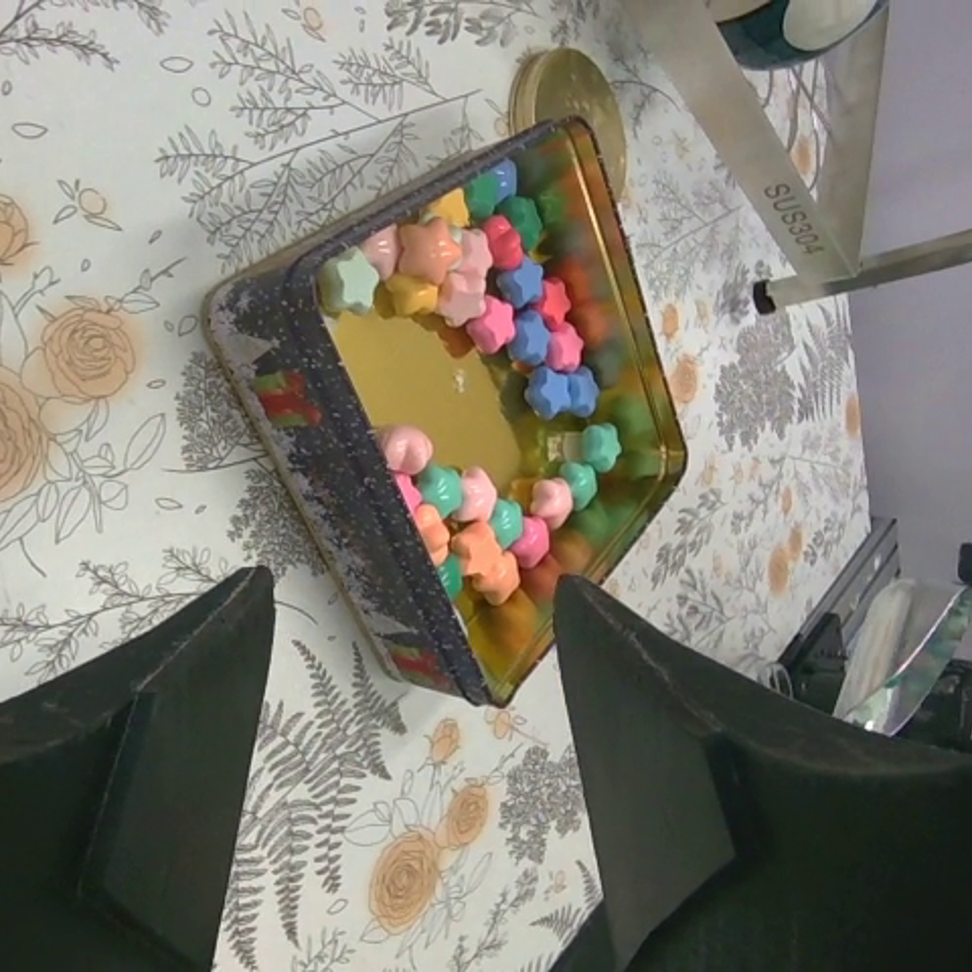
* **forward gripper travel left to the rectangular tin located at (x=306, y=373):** 9.5 cm
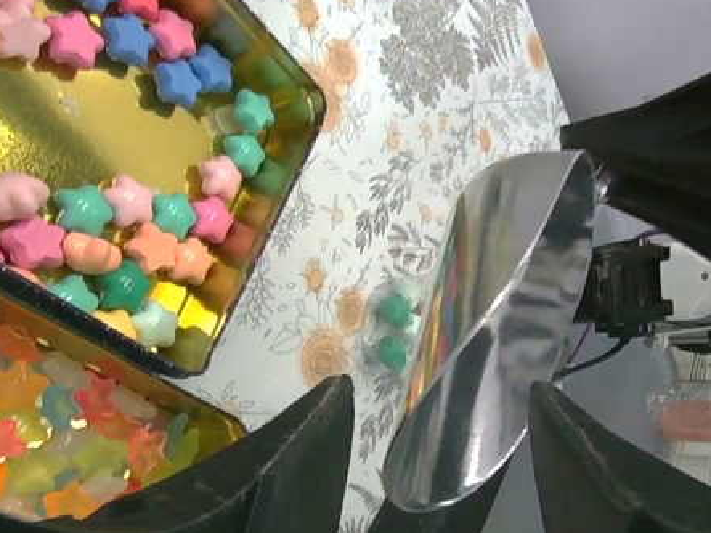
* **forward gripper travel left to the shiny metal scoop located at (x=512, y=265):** 2.7 cm
